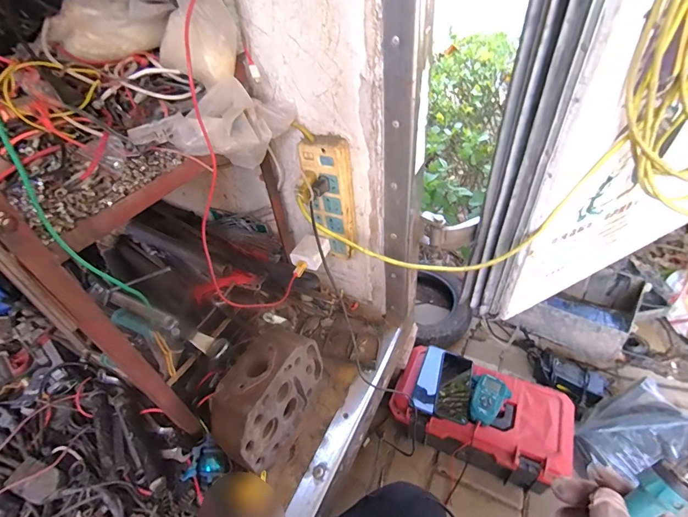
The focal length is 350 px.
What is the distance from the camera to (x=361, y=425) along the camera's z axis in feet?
2.12

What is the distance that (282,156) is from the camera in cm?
60.9

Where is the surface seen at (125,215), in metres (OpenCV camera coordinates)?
(-0.250, -0.049, 0.403)

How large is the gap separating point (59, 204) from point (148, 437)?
41.3cm

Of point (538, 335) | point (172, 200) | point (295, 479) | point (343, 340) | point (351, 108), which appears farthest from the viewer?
point (538, 335)

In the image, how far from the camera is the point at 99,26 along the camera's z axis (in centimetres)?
44.5

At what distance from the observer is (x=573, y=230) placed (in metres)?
0.62

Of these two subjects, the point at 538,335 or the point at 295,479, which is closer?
the point at 295,479

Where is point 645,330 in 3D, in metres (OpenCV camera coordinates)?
(0.908, 0.217, 1.061)

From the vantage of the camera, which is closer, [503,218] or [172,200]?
[503,218]

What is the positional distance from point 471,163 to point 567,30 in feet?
1.91

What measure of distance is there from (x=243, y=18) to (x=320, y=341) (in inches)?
22.60

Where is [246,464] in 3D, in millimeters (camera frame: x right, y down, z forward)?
(-142, 299, 513)

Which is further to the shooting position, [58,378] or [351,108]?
[58,378]

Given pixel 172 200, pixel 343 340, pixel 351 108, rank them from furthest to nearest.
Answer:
pixel 172 200 → pixel 343 340 → pixel 351 108

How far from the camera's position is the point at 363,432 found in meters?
0.67

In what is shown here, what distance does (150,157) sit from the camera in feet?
1.49

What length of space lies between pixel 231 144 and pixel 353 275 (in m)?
0.39

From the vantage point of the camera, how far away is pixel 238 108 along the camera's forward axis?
1.542ft

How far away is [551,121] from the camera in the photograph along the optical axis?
1.558ft

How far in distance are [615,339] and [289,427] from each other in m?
0.83

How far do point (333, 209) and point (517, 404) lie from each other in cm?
57.7

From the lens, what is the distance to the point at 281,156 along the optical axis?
1.996 feet
